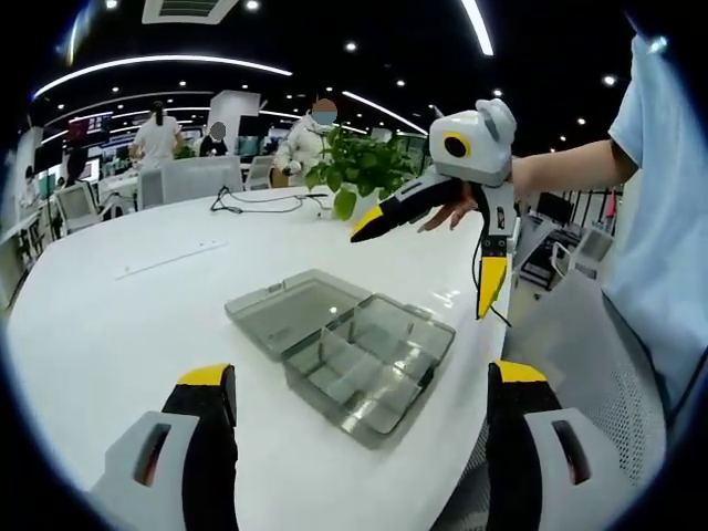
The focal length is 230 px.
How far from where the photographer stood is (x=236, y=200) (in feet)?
2.776

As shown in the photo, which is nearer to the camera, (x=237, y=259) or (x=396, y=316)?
(x=396, y=316)

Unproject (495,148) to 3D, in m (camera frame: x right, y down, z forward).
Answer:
(0.117, -0.100, 0.159)

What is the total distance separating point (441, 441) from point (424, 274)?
1.161ft

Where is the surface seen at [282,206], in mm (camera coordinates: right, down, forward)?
(-293, -221, 835)

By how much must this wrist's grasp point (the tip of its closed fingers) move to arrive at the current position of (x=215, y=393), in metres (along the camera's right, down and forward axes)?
(-0.062, -0.007, -0.046)

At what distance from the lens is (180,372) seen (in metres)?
0.174

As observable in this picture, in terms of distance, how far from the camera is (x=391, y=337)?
29.1cm

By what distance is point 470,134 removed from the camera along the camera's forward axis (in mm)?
157

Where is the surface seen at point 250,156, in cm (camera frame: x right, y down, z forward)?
(-174.4, -172.2, 315.0)

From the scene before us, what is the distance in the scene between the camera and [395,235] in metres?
0.693

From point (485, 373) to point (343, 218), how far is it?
1.851 ft

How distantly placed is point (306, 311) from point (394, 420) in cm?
16.4

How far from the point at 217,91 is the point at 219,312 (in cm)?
596.2

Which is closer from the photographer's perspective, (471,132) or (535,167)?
(471,132)

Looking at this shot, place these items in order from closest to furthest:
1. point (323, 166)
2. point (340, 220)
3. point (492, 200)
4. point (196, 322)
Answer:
point (492, 200) → point (196, 322) → point (323, 166) → point (340, 220)

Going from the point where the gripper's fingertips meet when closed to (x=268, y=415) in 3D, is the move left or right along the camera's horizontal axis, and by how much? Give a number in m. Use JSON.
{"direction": "left", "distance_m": 0.086}

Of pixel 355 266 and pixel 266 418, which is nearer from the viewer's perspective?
pixel 266 418

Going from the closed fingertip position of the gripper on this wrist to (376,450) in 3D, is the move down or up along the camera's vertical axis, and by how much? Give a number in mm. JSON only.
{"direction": "down", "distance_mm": 101}

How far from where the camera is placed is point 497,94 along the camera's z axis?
2.936 metres

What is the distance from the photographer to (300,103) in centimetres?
451.5

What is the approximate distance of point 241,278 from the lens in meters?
0.361

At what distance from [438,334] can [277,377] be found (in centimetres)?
18.6

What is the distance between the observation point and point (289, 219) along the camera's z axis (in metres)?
0.691

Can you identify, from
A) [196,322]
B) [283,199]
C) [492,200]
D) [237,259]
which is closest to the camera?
[492,200]

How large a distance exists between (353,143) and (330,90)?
16.131 feet

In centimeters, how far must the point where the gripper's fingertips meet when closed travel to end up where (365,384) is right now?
12.3
